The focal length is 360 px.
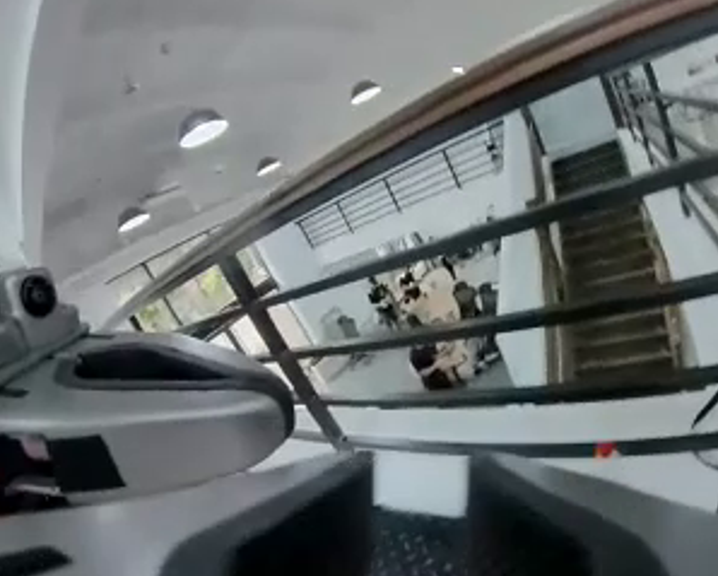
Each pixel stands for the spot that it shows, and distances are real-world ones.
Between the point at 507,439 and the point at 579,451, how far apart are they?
354mm

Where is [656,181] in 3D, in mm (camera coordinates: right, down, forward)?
(407, -148, 389)

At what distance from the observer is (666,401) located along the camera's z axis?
0.764 metres

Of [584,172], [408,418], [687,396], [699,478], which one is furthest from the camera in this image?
[584,172]

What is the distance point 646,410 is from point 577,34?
0.948 metres

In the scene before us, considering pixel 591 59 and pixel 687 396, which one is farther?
pixel 687 396

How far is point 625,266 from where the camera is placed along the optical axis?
3861 mm

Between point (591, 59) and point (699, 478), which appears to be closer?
point (591, 59)

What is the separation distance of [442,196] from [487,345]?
302.6 centimetres

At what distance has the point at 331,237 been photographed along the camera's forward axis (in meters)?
8.377

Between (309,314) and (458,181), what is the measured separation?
4.341 m

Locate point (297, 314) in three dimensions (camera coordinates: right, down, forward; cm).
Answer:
(-140.5, 60.5, 831.6)

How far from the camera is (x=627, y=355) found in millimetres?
3420

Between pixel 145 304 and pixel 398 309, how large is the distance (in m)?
6.087

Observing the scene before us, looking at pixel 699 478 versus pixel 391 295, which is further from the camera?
pixel 391 295

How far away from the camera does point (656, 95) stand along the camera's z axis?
1.263m

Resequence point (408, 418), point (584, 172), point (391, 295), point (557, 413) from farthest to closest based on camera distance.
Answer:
point (391, 295) → point (584, 172) → point (408, 418) → point (557, 413)

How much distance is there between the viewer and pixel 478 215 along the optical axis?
6.473 meters

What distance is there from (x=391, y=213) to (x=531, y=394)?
7.048 m

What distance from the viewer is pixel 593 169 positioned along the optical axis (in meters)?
4.646

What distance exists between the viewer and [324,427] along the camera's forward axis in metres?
1.215

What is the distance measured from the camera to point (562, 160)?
5094mm

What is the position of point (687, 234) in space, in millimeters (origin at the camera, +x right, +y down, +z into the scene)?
(1812, -290, 1517)
